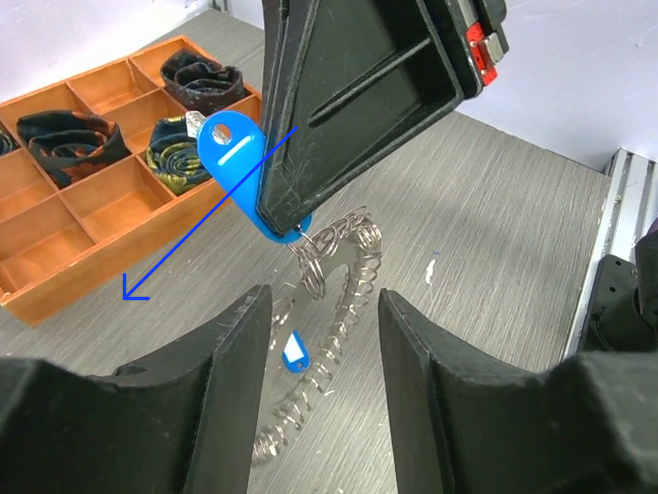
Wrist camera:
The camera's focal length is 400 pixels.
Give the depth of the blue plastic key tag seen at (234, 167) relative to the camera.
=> 125 millimeters
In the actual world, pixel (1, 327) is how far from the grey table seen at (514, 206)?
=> 566 millimeters
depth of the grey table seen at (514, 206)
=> 500 millimeters
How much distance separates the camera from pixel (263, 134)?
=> 131 millimeters
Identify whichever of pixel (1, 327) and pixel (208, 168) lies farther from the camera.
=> Pixel (1, 327)
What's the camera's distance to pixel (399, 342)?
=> 104 millimeters
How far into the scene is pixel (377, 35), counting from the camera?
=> 135 millimeters
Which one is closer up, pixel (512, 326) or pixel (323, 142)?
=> Pixel (323, 142)
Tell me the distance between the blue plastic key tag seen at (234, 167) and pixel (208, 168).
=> 8 millimeters
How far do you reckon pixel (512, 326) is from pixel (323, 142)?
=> 354 millimeters
